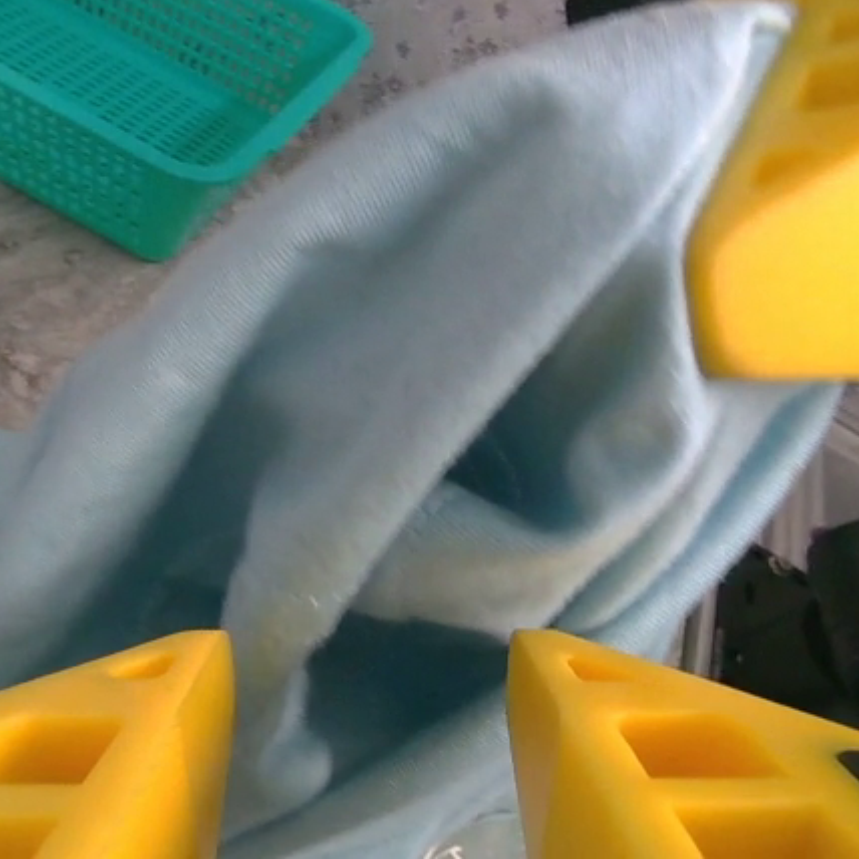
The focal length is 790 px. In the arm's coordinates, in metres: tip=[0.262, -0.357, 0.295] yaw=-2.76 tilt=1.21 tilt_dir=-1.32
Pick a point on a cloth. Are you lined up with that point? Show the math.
Cloth: pixel (410, 426)
Going straight down, the gripper lands at: (334, 715)
Error right in the image ≈ -0.006 m (as if seen from straight overhead; perspective puts the point's pixel right of the landing spot)
Error up in the image ≈ 0.015 m
Image right, in the arm's axes = (cos(yaw), sin(yaw)) = (cos(-2.76), sin(-2.76)) = (-0.928, -0.372)
Image up, in the arm's axes = (-sin(yaw), cos(yaw)) = (0.372, -0.928)
Move = error right × image right + error up × image up = -0.006 × (-0.928, -0.372) + 0.015 × (0.372, -0.928) = (0.011, -0.012) m
Target = tip + move = (0.262, -0.357) + (0.011, -0.012) = (0.273, -0.369) m
Length of the move = √(0.011² + (-0.012)²) = 0.016 m
Lined up (within 0.02 m)? 0.016 < 0.02, so yes
